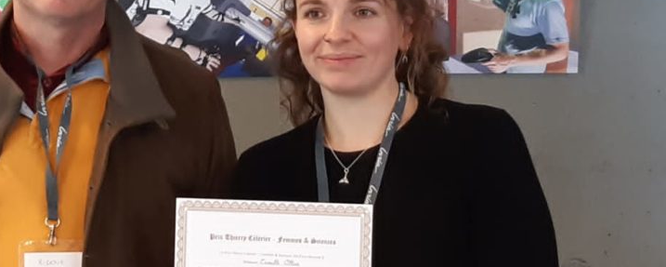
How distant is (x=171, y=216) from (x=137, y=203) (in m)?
0.08

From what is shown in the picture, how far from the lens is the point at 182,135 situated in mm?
1575

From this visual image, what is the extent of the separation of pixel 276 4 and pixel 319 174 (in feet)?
3.54

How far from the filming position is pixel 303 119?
161 cm

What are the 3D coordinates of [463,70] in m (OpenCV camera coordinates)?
(0.37, -0.18, 2.49)

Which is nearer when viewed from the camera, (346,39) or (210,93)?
(346,39)

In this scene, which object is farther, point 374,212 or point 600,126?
point 600,126

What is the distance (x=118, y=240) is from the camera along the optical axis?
1.45m

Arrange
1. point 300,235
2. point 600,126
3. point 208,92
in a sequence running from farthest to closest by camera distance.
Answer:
point 600,126, point 208,92, point 300,235

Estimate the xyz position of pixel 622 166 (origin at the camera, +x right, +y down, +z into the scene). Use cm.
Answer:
(83, 10, 262)

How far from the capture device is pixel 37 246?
1418 mm

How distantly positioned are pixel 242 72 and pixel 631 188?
3.93 feet

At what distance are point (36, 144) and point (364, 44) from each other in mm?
621

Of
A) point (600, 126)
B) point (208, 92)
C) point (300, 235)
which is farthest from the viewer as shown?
point (600, 126)

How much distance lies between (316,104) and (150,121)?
32 centimetres

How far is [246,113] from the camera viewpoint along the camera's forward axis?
2429mm

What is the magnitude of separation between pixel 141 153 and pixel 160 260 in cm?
21

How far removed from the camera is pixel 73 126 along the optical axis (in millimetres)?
1473

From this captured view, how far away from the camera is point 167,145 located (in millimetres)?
1537

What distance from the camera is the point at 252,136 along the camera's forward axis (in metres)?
2.45

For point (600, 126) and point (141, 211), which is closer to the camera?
point (141, 211)

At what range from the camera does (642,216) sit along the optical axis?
2.65 metres

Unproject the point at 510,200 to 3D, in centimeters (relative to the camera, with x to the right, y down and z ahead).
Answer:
(27, 10, 135)
